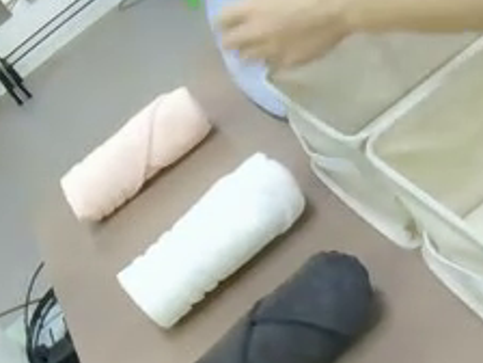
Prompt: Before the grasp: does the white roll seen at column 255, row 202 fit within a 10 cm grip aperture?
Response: yes

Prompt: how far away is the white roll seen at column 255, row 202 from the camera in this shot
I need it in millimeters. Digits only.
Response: 800

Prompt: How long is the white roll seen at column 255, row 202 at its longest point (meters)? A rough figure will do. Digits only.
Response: 0.20

